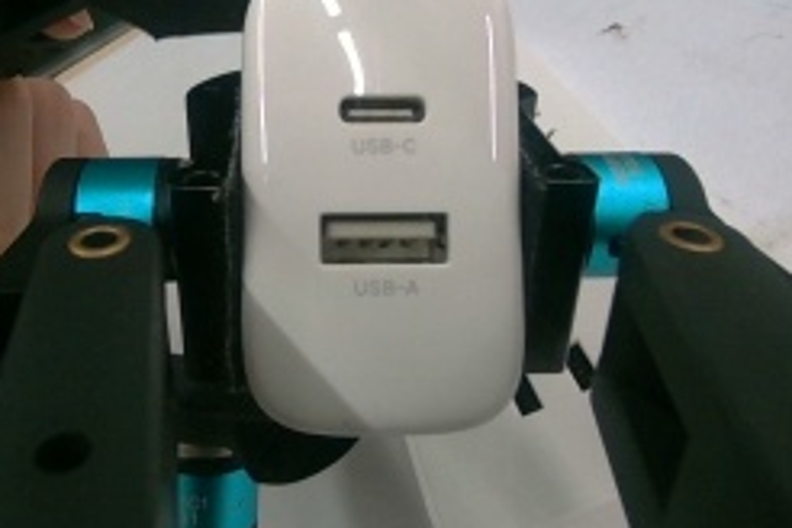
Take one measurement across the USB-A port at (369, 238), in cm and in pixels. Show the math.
Real size ≈ 1.5 cm
Edges: (323, 238), (445, 238)
Size in the image = 445 - 323 = 122 px
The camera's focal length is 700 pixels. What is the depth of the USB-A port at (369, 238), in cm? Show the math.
Distance = focal length · real size / size in the image = 700 · 1.5 / 122 = 8.6 cm
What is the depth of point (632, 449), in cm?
7.3
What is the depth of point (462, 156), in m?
0.084
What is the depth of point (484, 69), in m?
0.086
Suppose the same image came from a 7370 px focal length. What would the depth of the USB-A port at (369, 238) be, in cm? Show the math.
Distance = focal length · real size / size in the image = 7370 · 1.5 / 122 = 90.6 cm
